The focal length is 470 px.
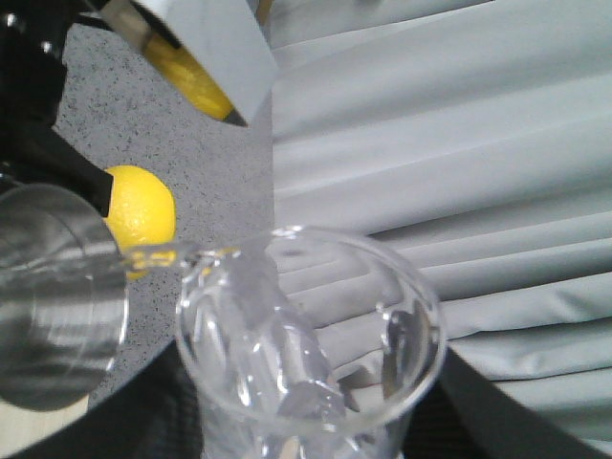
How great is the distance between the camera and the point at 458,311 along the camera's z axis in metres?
0.54

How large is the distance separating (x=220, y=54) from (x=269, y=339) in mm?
67

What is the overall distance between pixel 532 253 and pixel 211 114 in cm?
48.5

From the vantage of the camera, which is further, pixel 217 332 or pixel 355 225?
pixel 355 225

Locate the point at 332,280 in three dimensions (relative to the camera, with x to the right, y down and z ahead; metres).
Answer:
(0.005, 0.014, 0.108)

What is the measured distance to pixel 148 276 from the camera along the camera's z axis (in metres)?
0.40

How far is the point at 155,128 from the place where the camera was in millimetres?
453

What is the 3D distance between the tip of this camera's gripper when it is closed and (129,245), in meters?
0.19

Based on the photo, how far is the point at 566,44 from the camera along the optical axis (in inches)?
24.84

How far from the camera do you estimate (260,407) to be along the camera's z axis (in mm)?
107

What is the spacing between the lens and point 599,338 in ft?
1.62

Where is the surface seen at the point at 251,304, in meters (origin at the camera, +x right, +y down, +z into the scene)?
(-0.013, 0.018, 0.101)

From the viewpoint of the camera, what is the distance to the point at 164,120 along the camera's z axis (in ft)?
1.54

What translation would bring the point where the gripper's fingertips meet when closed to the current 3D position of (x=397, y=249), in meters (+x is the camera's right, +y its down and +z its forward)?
(0.113, 0.007, 0.486)

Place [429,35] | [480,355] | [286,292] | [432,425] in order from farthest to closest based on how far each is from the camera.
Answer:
1. [429,35]
2. [480,355]
3. [286,292]
4. [432,425]

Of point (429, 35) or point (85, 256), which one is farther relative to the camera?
point (429, 35)

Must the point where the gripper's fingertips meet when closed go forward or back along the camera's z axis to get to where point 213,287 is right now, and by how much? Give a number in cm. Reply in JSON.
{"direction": "back", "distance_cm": 2.3}

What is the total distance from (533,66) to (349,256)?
0.66 metres

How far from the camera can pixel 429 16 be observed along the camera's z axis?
70.1 centimetres

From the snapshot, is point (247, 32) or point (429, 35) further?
point (429, 35)

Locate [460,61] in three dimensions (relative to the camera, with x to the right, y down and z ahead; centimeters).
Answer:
(21.4, -22.3, 66.9)

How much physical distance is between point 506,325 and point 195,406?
492 millimetres

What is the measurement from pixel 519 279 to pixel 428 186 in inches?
6.25

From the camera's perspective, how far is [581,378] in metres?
0.47

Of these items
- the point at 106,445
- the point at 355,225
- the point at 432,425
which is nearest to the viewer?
the point at 106,445

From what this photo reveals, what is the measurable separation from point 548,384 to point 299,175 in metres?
0.42

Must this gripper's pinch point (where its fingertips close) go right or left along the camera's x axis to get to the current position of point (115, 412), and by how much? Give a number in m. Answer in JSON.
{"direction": "left", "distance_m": 0.031}
